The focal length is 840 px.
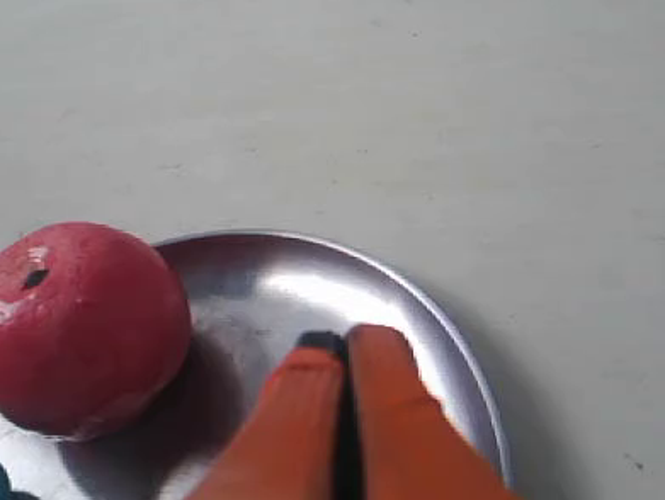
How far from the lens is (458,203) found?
0.374 metres

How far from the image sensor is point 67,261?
12.54 inches

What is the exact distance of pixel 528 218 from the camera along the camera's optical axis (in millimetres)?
355

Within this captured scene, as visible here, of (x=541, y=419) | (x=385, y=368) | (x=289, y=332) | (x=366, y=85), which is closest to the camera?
(x=385, y=368)

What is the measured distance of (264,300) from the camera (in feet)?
1.213

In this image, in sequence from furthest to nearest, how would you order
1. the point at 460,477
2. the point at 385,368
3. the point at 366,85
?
the point at 366,85 > the point at 385,368 > the point at 460,477

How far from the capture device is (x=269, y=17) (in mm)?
537

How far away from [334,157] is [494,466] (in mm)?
196

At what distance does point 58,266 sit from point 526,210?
191mm

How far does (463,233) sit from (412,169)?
0.170 feet

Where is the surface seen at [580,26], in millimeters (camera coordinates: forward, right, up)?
(430, 131, 117)

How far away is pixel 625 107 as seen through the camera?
0.381 metres

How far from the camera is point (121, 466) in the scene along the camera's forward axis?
337 mm

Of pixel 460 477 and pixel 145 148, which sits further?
pixel 145 148

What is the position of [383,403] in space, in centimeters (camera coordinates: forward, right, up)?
(9.5, 0.6, -1.7)

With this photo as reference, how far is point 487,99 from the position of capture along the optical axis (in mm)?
415

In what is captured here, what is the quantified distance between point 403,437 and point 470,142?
0.324 m

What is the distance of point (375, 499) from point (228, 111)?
415mm

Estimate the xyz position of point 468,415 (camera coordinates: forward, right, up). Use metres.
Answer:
(0.291, 0.046, -0.056)

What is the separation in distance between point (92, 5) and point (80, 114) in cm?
14.7

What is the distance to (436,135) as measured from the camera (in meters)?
0.409

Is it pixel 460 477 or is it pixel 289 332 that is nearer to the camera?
pixel 460 477

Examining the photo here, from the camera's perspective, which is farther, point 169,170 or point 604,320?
point 169,170
